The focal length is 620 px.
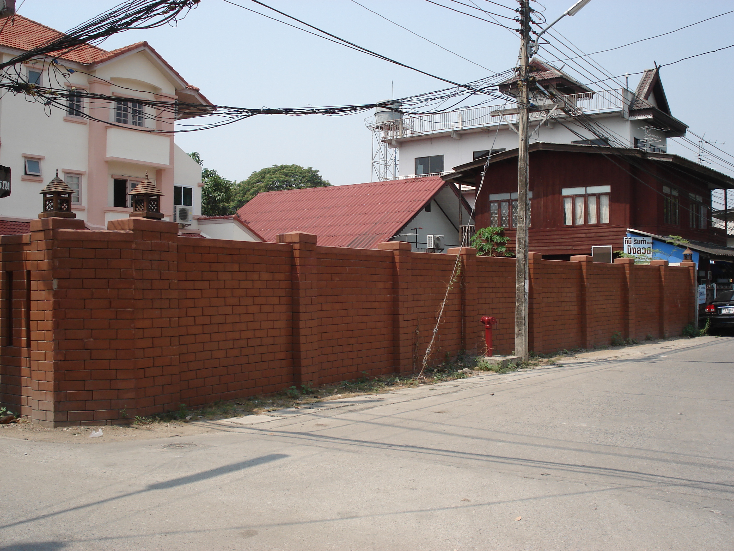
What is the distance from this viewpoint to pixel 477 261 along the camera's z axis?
14883 millimetres

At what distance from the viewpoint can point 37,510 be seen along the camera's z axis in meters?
4.82

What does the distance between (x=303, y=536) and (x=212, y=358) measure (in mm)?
4798

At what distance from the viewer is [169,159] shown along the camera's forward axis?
23.4 m

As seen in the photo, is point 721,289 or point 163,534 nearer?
point 163,534

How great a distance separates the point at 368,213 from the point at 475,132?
17.2 m

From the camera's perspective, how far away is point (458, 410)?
9258mm

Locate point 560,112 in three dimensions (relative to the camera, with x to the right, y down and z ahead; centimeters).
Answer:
(1236, -1041, 3972)

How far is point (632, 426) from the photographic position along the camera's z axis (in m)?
8.30

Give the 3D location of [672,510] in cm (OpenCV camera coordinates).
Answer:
(249, 192, 507)

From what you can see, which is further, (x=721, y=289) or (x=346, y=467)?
(x=721, y=289)

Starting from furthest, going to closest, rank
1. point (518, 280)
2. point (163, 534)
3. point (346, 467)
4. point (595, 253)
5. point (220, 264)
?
1. point (595, 253)
2. point (518, 280)
3. point (220, 264)
4. point (346, 467)
5. point (163, 534)

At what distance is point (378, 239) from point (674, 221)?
610 inches

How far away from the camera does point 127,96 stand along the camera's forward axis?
21.8 m

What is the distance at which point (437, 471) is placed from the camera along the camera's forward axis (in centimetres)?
606

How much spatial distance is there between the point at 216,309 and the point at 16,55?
604 inches

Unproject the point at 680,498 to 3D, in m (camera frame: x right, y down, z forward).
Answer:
(2.72, 1.93, 5.39)

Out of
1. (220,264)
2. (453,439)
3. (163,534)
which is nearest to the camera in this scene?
(163,534)

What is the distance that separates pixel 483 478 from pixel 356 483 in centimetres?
121

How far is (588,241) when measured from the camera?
93.5 feet

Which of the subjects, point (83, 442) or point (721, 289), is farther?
point (721, 289)

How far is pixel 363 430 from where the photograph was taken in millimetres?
7859

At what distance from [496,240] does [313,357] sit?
64.1 feet
